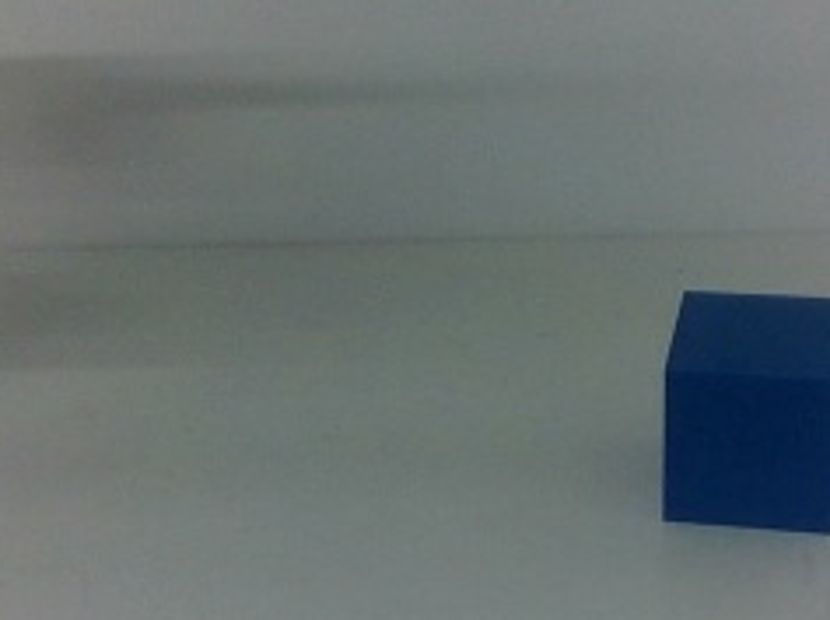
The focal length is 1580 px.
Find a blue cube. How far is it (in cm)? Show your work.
Pixel: (758, 373)
Endpoints: (752, 528), (763, 297)
Size in pixels = sqrt((763 - 752)^2 + (528 - 297)^2) = 231 px
Actual size ≈ 6.8 cm
Distance = focal length * actual size / size in pixels = 1580 * 6.8 / 231 = 46.5 cm
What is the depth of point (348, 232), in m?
0.658
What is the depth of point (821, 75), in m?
0.612
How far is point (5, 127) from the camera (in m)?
0.647
